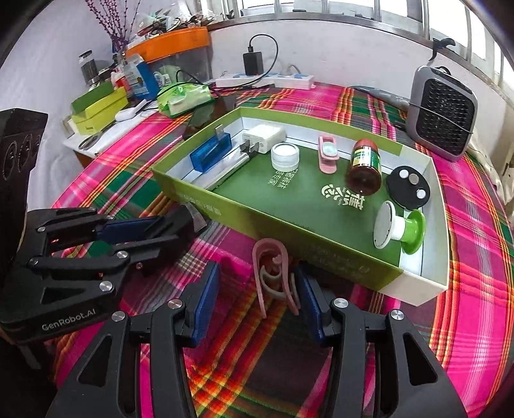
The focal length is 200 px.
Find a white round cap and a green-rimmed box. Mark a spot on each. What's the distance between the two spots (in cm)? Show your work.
White round cap: at (284, 154), depth: about 17.5 cm
Green-rimmed box: at (416, 277), depth: about 7.6 cm
Gap in the image plane: about 10.8 cm
Depth gap = 17.5 - 7.6 = 9.9 cm
Total distance = sqrt(gap in the image plane^2 + depth gap^2) = sqrt(10.8^2 + 9.9^2) = 14.7 cm
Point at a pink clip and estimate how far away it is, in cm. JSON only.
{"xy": [327, 161], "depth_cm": 17.5}
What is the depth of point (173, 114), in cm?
31.2
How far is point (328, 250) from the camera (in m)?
0.10
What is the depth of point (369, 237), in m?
0.13
